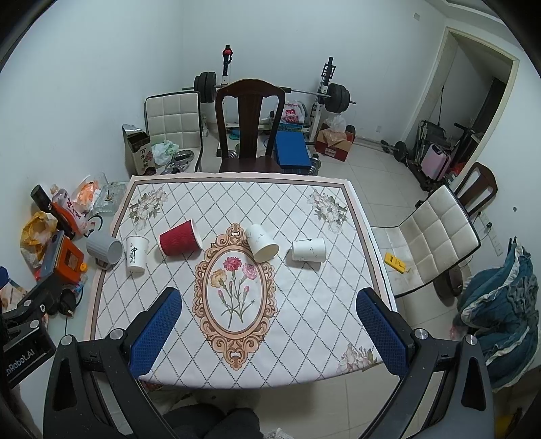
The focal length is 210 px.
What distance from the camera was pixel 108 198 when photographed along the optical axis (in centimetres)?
63.3

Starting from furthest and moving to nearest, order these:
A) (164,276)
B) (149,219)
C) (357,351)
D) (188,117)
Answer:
(188,117), (149,219), (164,276), (357,351)

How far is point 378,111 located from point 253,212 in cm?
260.9

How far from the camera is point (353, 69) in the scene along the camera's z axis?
1.70 m

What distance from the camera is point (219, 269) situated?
1.805ft

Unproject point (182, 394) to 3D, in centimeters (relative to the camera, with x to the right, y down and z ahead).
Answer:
(-32.7, 62.9, 55.6)

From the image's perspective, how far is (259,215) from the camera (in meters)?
0.67

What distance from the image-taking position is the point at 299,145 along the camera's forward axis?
1833 mm

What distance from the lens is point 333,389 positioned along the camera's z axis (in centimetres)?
89.2

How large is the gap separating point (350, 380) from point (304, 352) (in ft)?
2.82

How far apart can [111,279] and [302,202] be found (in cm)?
68.1

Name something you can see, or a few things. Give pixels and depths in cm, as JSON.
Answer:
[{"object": "table", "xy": [304, 304], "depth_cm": 51.8}]

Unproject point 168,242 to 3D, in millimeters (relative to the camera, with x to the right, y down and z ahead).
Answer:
(-266, 35, 509)

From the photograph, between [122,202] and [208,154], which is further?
[208,154]

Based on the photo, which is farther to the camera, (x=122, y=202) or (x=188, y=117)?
(x=188, y=117)

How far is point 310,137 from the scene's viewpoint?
2.20 metres

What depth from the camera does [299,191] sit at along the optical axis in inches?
29.82

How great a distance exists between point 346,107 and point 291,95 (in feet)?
2.16
